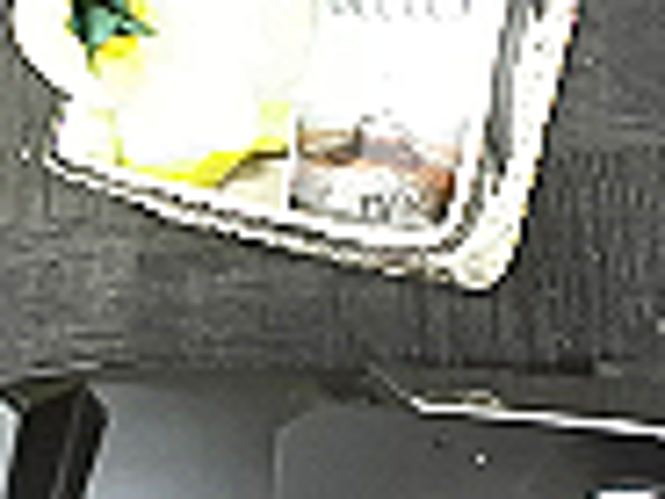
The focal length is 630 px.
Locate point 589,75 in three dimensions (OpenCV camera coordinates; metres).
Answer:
(0.233, -0.157, 0.578)

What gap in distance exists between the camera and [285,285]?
653 mm

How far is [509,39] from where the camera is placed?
1.269ft

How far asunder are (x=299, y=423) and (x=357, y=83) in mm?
322

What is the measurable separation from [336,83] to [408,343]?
0.815 feet

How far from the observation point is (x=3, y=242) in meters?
0.801

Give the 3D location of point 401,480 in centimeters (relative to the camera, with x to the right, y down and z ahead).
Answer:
(3.5, 11.6, 31.4)

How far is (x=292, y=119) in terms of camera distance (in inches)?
23.04

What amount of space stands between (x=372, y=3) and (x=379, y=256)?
0.217 m

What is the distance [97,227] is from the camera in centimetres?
75.2

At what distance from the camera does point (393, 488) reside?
0.314 metres

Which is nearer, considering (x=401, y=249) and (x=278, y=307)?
(x=401, y=249)

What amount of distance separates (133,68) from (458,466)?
0.390 m

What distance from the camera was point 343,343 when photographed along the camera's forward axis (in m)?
0.621

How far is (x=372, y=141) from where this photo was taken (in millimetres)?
547

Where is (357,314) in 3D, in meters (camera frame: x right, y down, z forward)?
(0.025, 0.064, 0.621)

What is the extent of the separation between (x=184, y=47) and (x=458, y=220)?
260mm

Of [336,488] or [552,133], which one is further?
[552,133]

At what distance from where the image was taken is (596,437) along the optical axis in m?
0.292

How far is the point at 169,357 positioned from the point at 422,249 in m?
0.377

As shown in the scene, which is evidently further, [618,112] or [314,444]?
[618,112]
